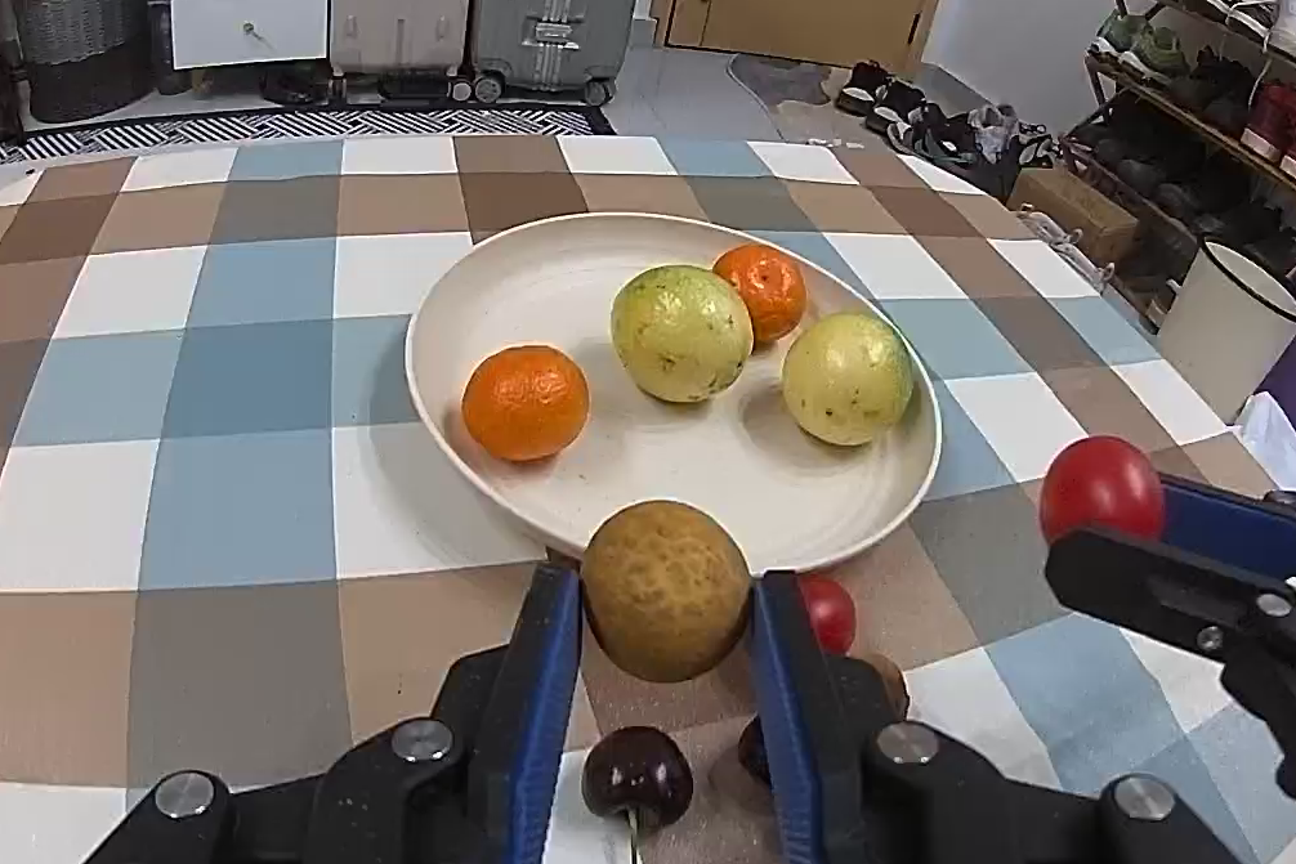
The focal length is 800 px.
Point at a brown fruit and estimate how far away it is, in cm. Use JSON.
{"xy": [665, 590], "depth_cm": 12.7}
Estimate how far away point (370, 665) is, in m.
0.23
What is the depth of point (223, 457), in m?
0.28
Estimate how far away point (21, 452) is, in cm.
25.0
